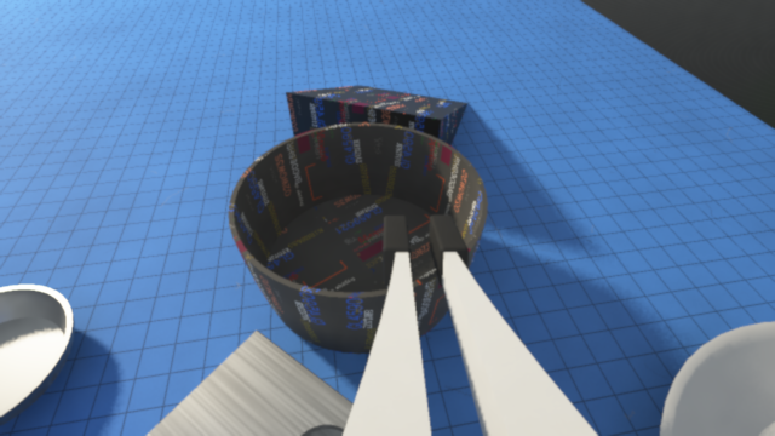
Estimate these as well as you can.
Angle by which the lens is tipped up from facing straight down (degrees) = 45 degrees
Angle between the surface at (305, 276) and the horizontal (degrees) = 0 degrees
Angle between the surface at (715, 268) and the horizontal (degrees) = 0 degrees
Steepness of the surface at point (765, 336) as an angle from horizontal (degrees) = 28 degrees
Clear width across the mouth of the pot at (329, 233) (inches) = 4in
